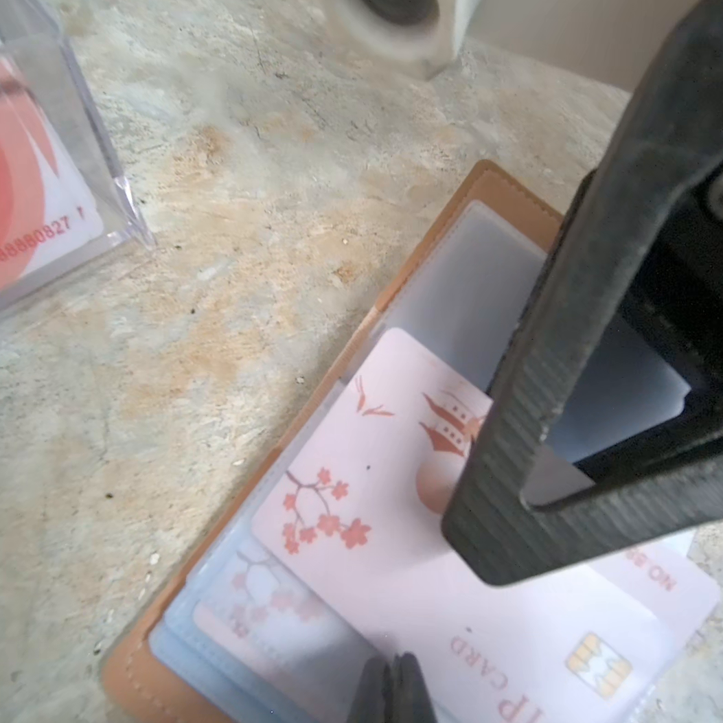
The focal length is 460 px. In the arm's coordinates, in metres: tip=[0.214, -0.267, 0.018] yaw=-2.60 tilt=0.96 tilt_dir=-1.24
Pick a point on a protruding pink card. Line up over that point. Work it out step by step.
Protruding pink card: at (438, 604)
Where the gripper would land: (382, 670)
Gap right in the picture ≈ 0.009 m
Gap up in the picture ≈ 0.012 m
Picture right, in the arm's axes = (cos(yaw), sin(yaw)) = (cos(-2.60), sin(-2.60)) = (-0.857, -0.516)
Picture up, in the arm's axes = (-sin(yaw), cos(yaw)) = (0.516, -0.857)
Move = gap right × picture right + gap up × picture up = 0.009 × (-0.857, -0.516) + 0.012 × (0.516, -0.857) = (-0.002, -0.015) m
Goal = tip + move = (0.214, -0.267) + (-0.002, -0.015) = (0.212, -0.282) m
Length of the move = √((-0.002)² + (-0.015)²) = 0.015 m
Already lined up (within 0.02 m)? 0.015 < 0.02, so yes
